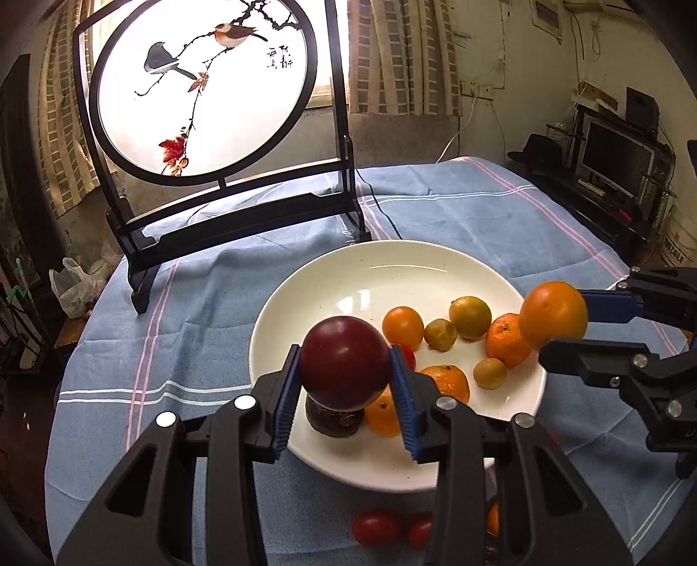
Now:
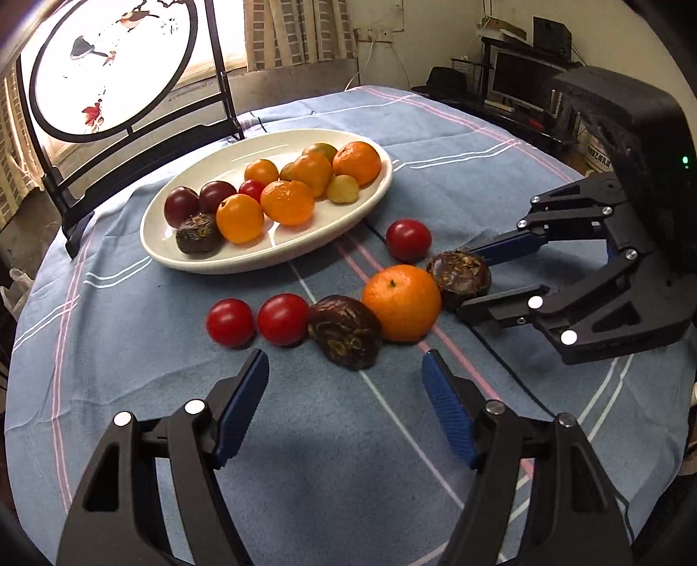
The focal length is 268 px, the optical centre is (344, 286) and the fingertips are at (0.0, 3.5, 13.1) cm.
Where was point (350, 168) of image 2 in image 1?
[506, 352]
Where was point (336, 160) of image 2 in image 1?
[493, 337]
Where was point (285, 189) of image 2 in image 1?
[449, 382]
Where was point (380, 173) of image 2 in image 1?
[529, 358]
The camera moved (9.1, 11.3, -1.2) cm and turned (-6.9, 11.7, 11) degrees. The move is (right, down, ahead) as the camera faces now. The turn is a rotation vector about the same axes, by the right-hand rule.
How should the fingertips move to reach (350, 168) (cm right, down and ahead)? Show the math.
Match in image 1: (506, 352)
Lens distortion: too large to triangulate
Estimated depth: about 22.3 cm
Right of the camera: about 0.5 cm
Down from the camera: about -10.5 cm
From the fingertips = (right, down, depth) - fingertips = (0.5, -10.5, 22.3) - (0.0, 3.5, 13.1) = (0.5, -14.0, 9.2) cm
If I closed now, would that point be between the fingertips? no
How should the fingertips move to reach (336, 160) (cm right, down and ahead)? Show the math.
Match in image 1: (493, 337)
Lens distortion: too large to triangulate
Estimated depth: about 22.9 cm
Right of the camera: about -0.8 cm
Down from the camera: about -11.6 cm
From the fingertips = (right, down, depth) - fingertips = (-0.8, -11.6, 22.9) - (0.0, 3.5, 13.1) = (-0.8, -15.1, 9.8) cm
If I closed now, would that point be between the fingertips? no
